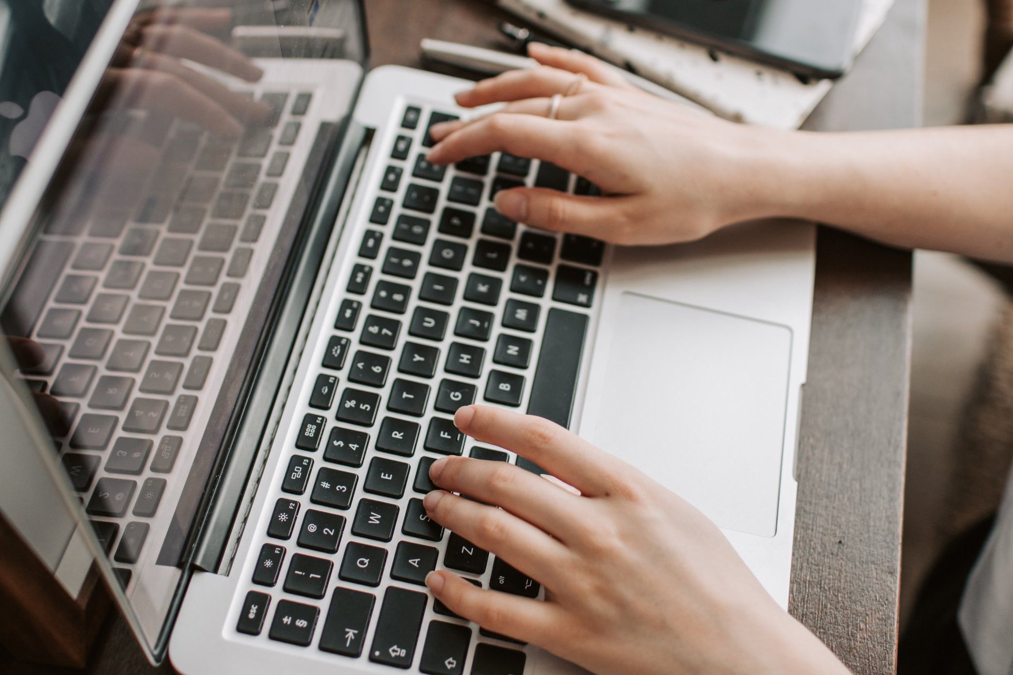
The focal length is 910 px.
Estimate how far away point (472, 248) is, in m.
0.38
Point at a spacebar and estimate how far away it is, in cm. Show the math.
Position in the image: (557, 370)
Opposite edges: (535, 472), (570, 312)
Apparent span = sqrt((570 - 535)^2 + (472 - 312)^2) = 164 px
Physical span ≈ 6.5 cm
Depth = focal length * physical span / apparent span = 910 * 6.5 / 164 = 36.1 cm
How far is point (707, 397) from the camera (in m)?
0.36
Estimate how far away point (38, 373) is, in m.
0.25
